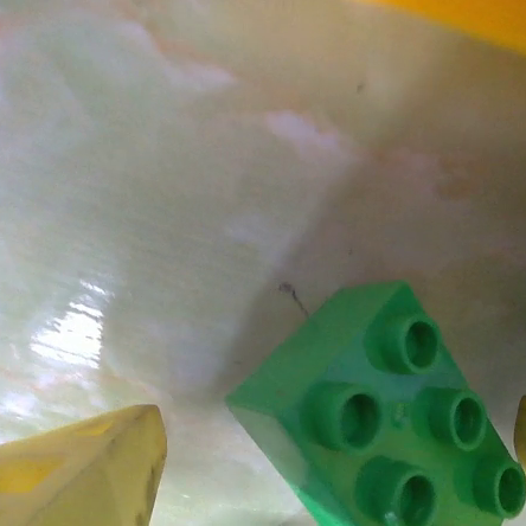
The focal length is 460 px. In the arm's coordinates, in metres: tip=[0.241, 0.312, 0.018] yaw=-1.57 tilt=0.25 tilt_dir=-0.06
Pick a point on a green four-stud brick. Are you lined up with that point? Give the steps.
Green four-stud brick: pixel (393, 412)
Spot straight below the gripper: (340, 423)
Gap right in the image ≈ 0.008 m
Gap up in the image ≈ 0.013 m
Image right, in the arm's axes = (cos(yaw), sin(yaw)) = (cos(-1.57), sin(-1.57)) = (0.001, -1.000)
Image up, in the arm's axes = (-sin(yaw), cos(yaw)) = (1.000, 0.001)
Move = gap right * image right + gap up * image up = 0.008 * (0.001, -1.000) + 0.013 * (1.000, 0.001) = (0.013, -0.008) m
New position = tip + move = (0.241, 0.312) + (0.013, -0.008) = (0.254, 0.304) m
Distance to move = sqrt(0.013^2 + (-0.008)^2) = 0.015 m
Lined up (within 0.02 m)? 0.015 < 0.02, so yes
